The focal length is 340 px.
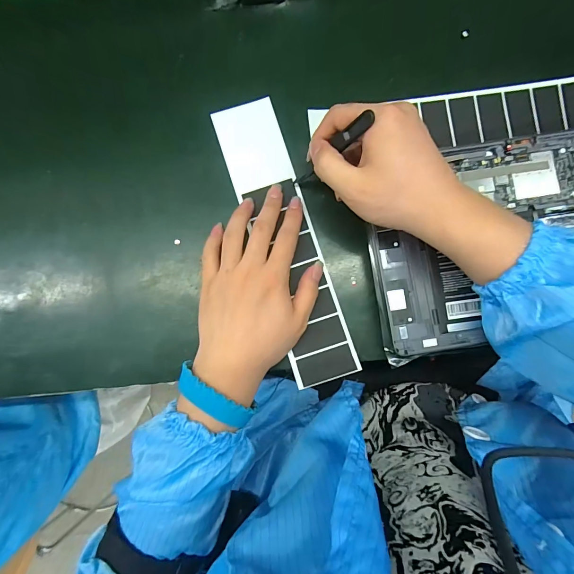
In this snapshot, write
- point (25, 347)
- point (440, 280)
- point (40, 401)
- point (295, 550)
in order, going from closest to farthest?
point (295, 550)
point (440, 280)
point (25, 347)
point (40, 401)

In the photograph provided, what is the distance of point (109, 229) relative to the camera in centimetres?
32.5

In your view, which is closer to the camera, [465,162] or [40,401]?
[465,162]

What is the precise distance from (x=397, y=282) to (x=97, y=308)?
0.888 feet

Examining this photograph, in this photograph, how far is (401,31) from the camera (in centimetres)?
34.4

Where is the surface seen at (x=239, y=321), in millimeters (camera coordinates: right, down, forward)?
(-38, 27, 271)

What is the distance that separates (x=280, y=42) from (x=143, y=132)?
16.1cm

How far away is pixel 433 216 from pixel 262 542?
23.4 centimetres

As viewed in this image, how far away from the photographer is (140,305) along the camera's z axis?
1.036 ft

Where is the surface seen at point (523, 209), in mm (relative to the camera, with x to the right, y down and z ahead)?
(203, -66, 296)

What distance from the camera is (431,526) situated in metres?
0.214

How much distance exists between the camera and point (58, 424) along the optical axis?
0.598 metres

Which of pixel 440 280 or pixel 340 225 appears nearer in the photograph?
pixel 440 280

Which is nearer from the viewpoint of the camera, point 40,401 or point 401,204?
point 401,204

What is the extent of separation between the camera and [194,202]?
1.068ft

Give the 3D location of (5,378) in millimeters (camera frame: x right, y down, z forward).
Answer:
(-258, 84, 316)

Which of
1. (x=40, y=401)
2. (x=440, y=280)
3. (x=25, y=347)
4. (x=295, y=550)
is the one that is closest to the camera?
(x=295, y=550)

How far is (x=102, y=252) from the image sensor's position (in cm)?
32.2

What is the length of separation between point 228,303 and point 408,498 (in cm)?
19.3

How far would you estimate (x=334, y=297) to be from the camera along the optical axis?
315mm

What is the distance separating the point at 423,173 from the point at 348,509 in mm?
211

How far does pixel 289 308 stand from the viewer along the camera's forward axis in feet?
0.930

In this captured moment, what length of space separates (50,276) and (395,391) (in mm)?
364
